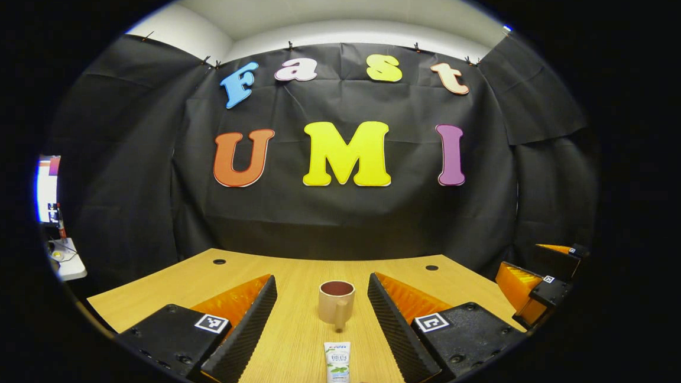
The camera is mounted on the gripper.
<question>From this vantage point, how far off is the spot at pixel (480, 195)?</question>
<answer>About 67.7 centimeters.</answer>
<question>Compute the depth of the spot at pixel (248, 244) in camera coordinates.</question>
<answer>The camera is 68.2 centimeters from the spot at pixel (248, 244).</answer>
<question>Need depth of the spot at pixel (302, 328) from the camera.</question>
<answer>It's roughly 27.5 centimeters from the lens.</answer>
<question>Quick one: the spot at pixel (244, 102) nearer the lens than the spot at pixel (251, 291)?</question>
<answer>no</answer>
<question>I want to know how far the spot at pixel (272, 239) is from the camera.</question>
<answer>Approximately 68.7 centimeters.</answer>
